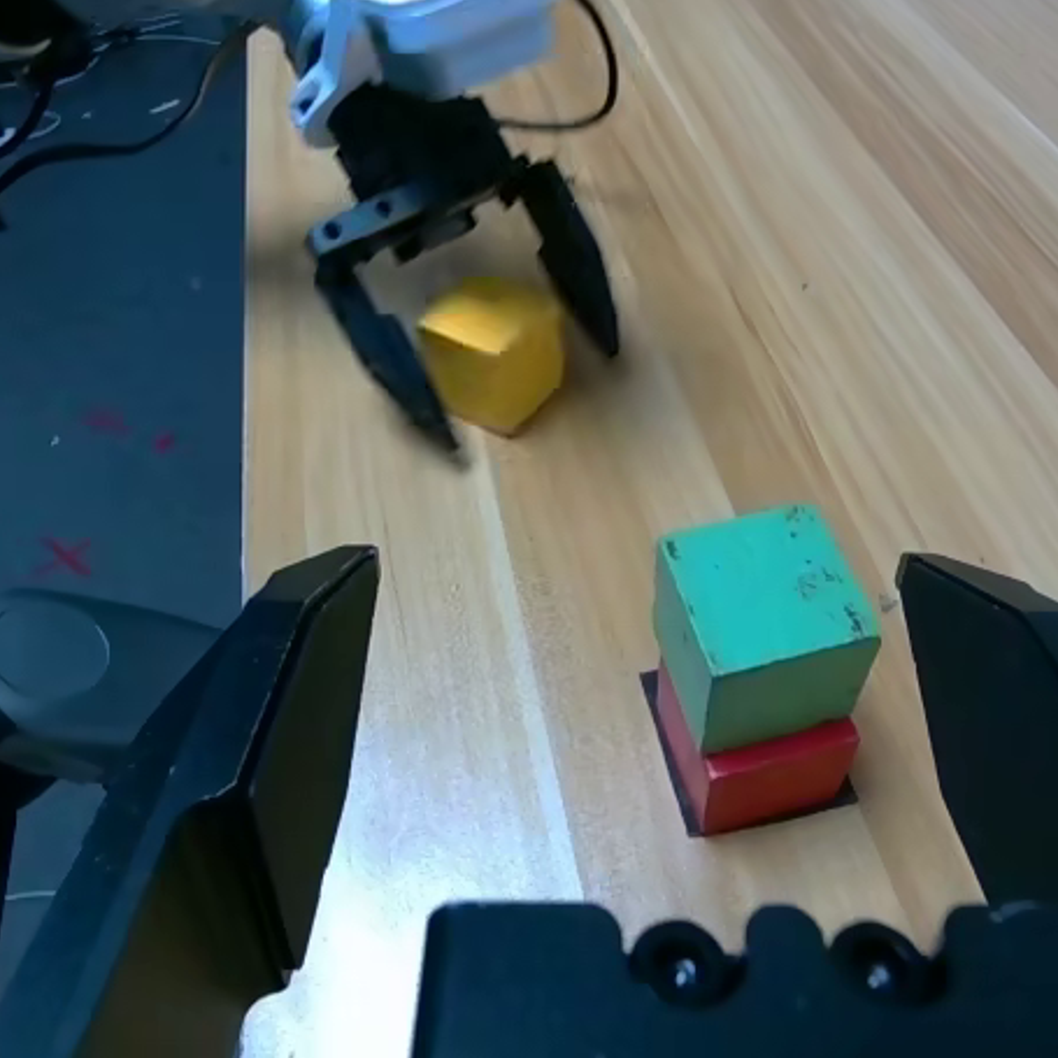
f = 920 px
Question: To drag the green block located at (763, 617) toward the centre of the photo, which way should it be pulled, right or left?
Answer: left

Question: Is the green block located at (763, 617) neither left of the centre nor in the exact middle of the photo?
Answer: yes

